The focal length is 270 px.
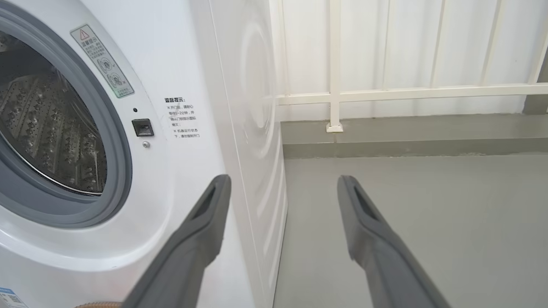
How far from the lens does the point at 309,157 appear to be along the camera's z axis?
111.7 centimetres

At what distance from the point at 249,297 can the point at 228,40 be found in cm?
37.3

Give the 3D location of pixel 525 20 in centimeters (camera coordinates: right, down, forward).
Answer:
(94.4, -50.1, 93.3)

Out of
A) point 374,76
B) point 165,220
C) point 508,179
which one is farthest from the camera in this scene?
point 374,76

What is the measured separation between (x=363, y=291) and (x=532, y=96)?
117.0cm

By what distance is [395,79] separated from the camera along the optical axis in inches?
42.81

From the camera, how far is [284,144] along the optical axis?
109.4 centimetres

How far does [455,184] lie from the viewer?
901mm

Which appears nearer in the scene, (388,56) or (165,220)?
(165,220)

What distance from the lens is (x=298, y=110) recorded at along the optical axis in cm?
119.7

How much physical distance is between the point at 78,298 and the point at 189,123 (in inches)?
17.69

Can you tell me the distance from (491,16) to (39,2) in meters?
1.311

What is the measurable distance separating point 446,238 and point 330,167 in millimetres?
445

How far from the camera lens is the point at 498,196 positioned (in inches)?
32.38

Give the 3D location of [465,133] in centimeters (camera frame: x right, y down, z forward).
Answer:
(77.7, -8.2, 107.4)

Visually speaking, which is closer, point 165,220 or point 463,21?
point 165,220

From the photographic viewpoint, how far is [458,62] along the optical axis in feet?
3.401

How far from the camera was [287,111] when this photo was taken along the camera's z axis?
3.955 ft

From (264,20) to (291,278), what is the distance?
0.581 metres

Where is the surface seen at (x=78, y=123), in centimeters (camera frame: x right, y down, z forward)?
(-47.6, -7.5, 63.6)

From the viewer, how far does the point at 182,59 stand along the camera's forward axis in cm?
25.4

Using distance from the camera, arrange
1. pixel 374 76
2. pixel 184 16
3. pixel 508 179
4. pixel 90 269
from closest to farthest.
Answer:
pixel 184 16, pixel 90 269, pixel 508 179, pixel 374 76

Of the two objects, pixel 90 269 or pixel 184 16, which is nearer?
pixel 184 16
